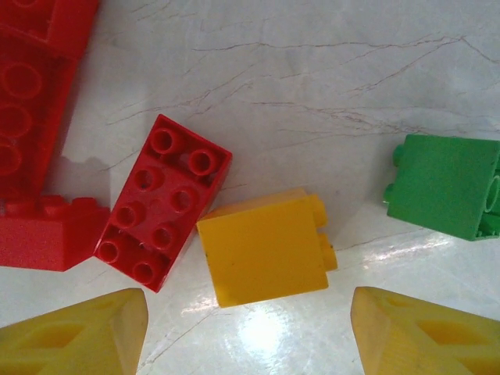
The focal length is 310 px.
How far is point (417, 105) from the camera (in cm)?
12.1
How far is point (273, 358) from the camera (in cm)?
13.9
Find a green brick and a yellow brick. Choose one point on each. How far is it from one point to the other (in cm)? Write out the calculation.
Green brick: pixel (445, 183), depth ≈ 10.2 cm
Yellow brick: pixel (266, 250), depth ≈ 10.2 cm
Difference across the image ≈ 6.4 cm
Depth difference = 10.2 - 10.2 = 0.0 cm
Total distance = √(difference across the image² + depth difference²) = √(6.4² + 0.0²) = 6.4 cm
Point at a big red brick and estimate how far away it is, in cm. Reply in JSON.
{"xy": [32, 86], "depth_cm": 11.8}
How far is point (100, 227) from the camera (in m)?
0.134
